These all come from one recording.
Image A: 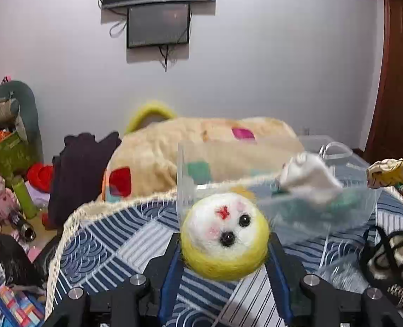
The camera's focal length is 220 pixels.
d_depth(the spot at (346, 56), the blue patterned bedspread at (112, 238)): 1220 mm.
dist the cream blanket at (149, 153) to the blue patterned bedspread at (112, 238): 412 mm.
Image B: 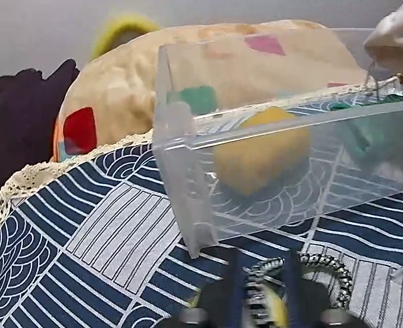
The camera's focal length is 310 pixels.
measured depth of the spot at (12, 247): 197 mm.
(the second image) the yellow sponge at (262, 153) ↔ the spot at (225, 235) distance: 58 mm.
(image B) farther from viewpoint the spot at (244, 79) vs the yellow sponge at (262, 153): The spot at (244, 79).
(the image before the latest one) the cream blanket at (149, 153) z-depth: 647 mm.
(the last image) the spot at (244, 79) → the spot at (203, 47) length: 50 mm.
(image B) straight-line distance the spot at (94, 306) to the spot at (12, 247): 97 mm.
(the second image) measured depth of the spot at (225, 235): 167 mm.
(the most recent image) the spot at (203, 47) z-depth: 249 mm.
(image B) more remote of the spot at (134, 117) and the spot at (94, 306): The spot at (134, 117).
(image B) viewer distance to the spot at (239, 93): 279 mm.
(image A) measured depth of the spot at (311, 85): 1575 mm.
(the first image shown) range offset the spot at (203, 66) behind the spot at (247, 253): 1293 mm.
